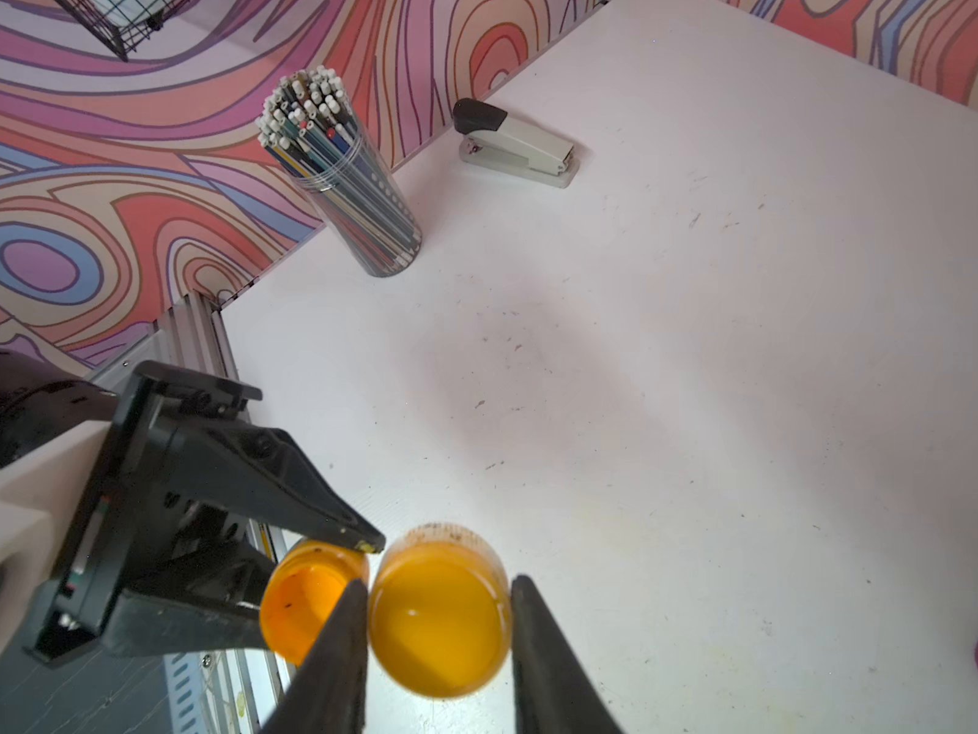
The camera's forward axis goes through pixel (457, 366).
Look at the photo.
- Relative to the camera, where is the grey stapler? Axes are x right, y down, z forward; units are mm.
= (70, -228, 457)
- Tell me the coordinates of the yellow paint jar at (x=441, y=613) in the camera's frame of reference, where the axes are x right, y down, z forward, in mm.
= (-1, 49, 88)
